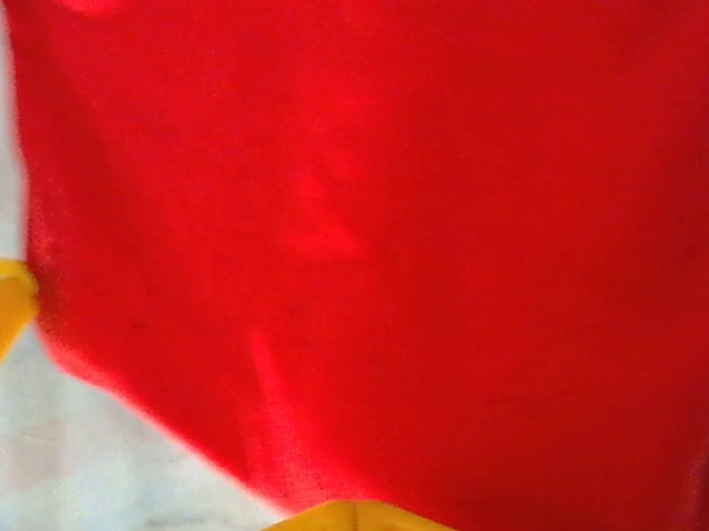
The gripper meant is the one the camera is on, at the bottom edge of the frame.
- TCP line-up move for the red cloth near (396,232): Right 1.0 cm; up 3.3 cm
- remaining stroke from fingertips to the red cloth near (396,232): 5.9 cm
